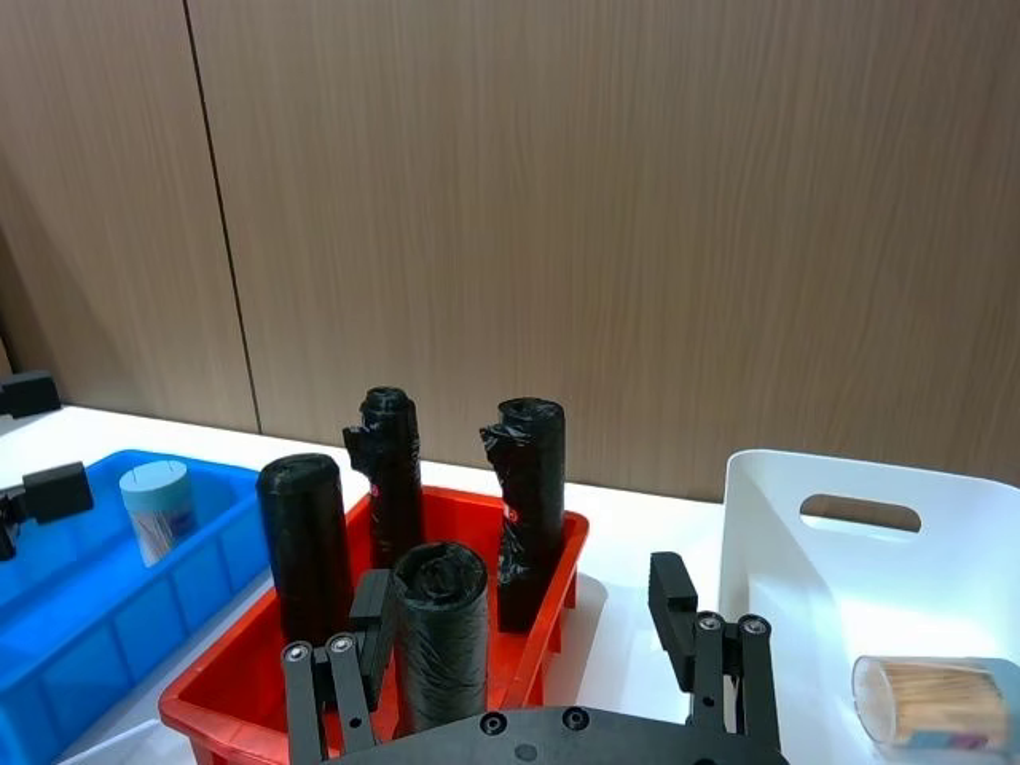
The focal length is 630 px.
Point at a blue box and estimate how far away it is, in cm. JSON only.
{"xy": [90, 617], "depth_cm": 37.0}
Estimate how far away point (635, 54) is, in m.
0.49
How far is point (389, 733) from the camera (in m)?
0.36
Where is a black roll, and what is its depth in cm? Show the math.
Position in the image: (298, 486)
Edge pixels: (269, 555), (346, 545)
Size in the image = √((346 - 269)² + (555 - 545)²) = 78 px
True size ≈ 4.2 cm
Depth = focal length × true size / size in the image = 630 × 4.2 / 78 = 33.9 cm
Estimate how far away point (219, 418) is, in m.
0.77
